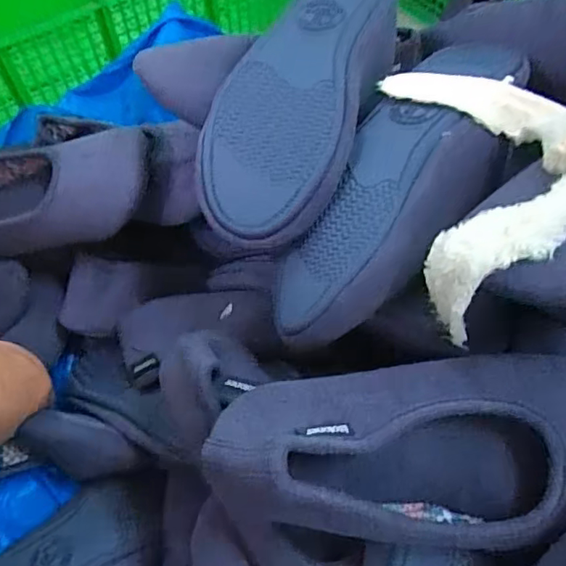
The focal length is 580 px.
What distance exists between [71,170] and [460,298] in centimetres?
34.0

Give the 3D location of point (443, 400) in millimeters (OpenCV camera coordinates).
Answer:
(84, 61, 301)

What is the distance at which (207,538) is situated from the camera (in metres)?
0.379

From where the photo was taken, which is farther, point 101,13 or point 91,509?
point 101,13

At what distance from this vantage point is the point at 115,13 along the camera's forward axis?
0.776m

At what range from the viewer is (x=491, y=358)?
1.079 ft

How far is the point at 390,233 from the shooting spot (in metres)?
0.335

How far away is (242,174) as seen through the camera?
37.2 centimetres

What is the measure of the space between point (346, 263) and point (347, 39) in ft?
0.548

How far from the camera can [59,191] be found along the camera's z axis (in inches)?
18.82

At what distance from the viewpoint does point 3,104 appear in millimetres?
788

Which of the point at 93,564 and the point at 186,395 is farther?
the point at 93,564

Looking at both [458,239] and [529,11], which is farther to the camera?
[529,11]

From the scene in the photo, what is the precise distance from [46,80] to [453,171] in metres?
0.645

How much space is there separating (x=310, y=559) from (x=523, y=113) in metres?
0.299

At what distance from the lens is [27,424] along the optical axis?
471 mm

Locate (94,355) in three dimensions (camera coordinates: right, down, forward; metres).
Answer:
(-0.182, 0.070, 0.556)

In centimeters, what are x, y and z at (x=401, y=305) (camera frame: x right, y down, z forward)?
(7.4, 1.4, 35.8)

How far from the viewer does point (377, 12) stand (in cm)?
40.7

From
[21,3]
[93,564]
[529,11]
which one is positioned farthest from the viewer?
[21,3]

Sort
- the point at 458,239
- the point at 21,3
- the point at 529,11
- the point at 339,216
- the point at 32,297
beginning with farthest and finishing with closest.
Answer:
the point at 21,3 > the point at 32,297 > the point at 529,11 > the point at 339,216 > the point at 458,239

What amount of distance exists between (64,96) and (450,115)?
62.9cm

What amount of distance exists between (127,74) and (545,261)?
0.674 m
